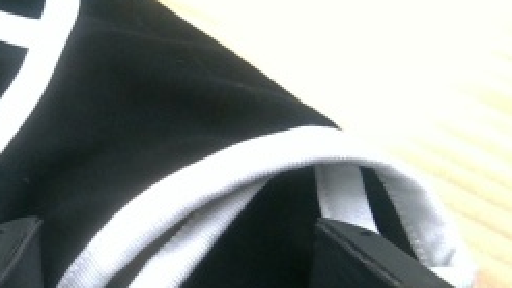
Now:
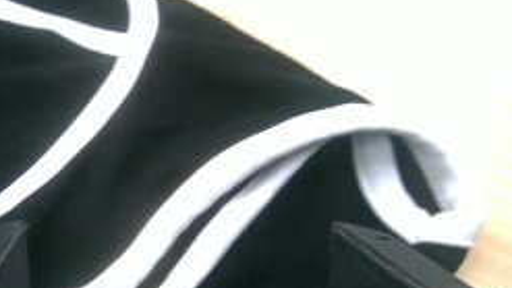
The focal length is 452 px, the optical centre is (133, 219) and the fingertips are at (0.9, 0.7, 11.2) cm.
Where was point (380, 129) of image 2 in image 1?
[349, 159]
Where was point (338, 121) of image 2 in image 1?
[302, 146]
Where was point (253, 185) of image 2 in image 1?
[200, 220]
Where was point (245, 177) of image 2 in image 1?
[193, 209]
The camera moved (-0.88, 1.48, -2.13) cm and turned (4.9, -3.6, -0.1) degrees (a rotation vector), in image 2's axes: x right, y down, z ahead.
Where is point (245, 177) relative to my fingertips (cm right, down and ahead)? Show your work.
Match in image 1: (193, 209)
Lens distortion: small
With the camera's turn undone = (193, 209) rotated by (-4.9, 3.6, 0.1) degrees = (222, 248)
Parallax in y = 248 - 177 = 71 px
Pixels from centre = 248 - 219 = 29 px
Depth = (focal length × move down - pixels from centre × move ahead) / parallax = (452 × 1.48 - 29 × (-2.13)) / 71 = (668.96 - (-61.77)) / 71 = 730.73 / 71 = 10.3 cm
Right of the camera = (x - centre x) × depth / focal length = (245 - 133) × 10.3 / 452 = 2.6 cm
Down from the camera = (y - centre y) × depth / focal length = (177 - 219) × 10.3 / 452 = -1.0 cm
Offset = (right, down, depth) - fingertips = (2.6, -1.0, 10.3) - (0.9, 0.7, 11.2) = (1.7, -1.7, -0.9) cm
Between the fingers? no
